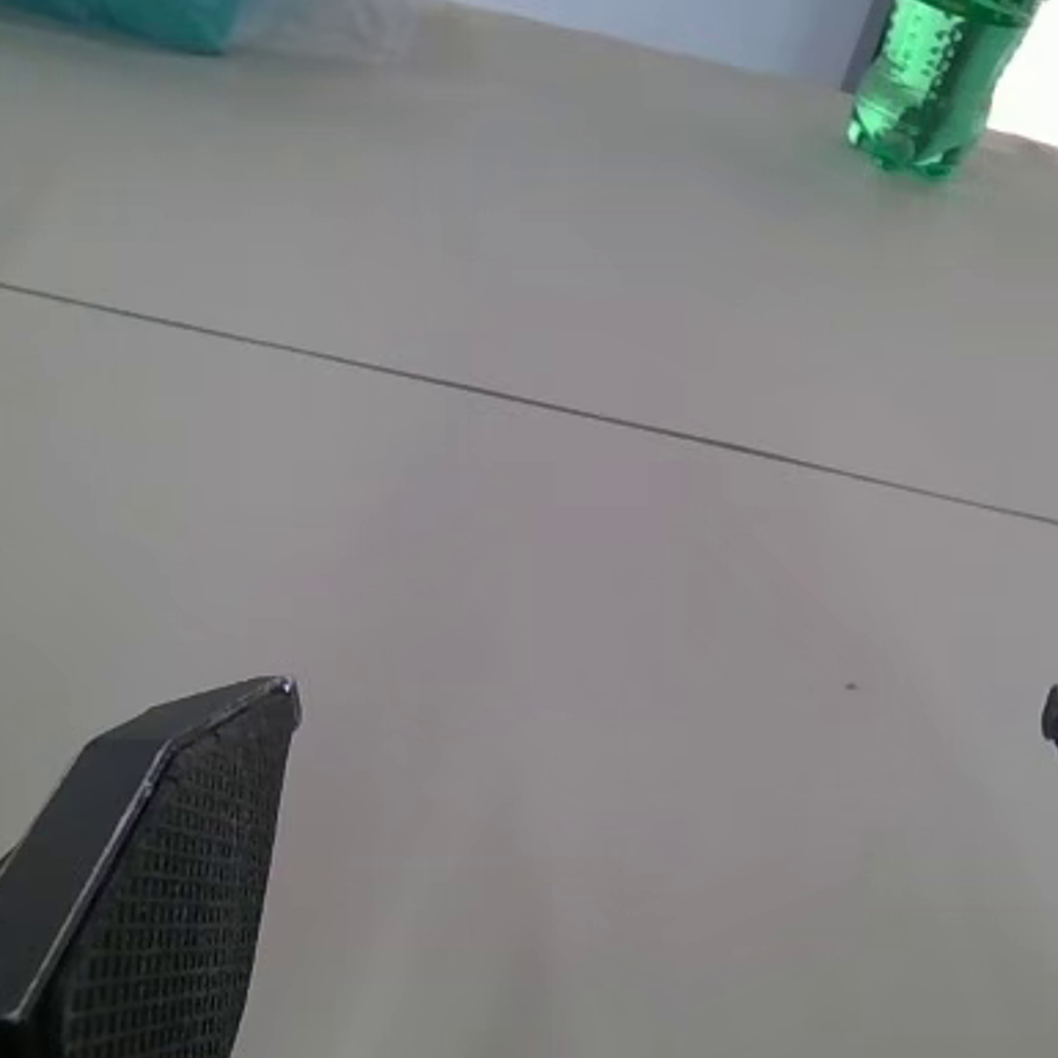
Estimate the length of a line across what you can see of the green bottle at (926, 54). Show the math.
Real size ≈ 5.9 cm
Endpoints: (886, 36), (995, 86)
Size in pixels = √((995 - 886)² + (86 - 36)²) = 120 px
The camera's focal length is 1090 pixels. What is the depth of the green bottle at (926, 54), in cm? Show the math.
Distance = focal length · real size / size in pixels = 1090 · 5.9 / 120 = 53.6 cm
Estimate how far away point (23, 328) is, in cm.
28.5
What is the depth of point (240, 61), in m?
0.459
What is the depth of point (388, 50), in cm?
50.9
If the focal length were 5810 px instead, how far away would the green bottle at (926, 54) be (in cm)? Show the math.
Distance = focal length · real size / size in pixels = 5810 · 5.9 / 120 = 285.7 cm
